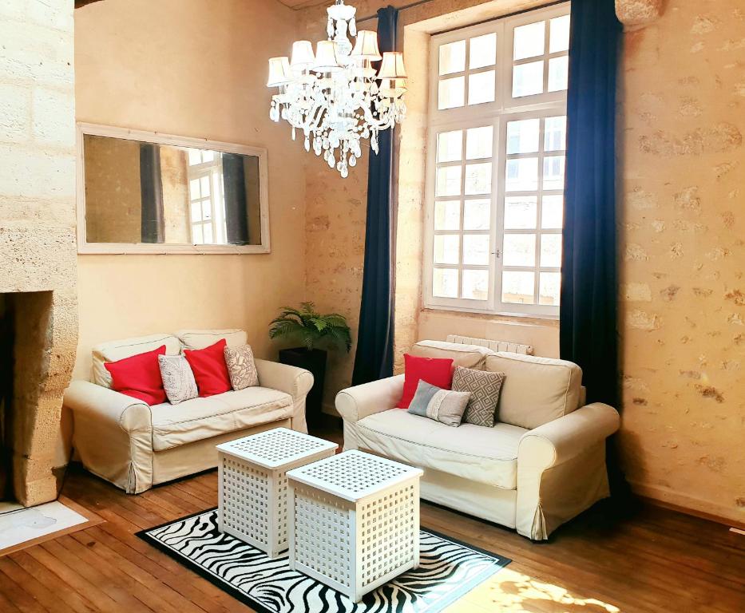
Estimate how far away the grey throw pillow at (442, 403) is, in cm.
405.9
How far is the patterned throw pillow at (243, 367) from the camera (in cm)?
481.6
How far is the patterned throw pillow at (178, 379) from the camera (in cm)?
444.1
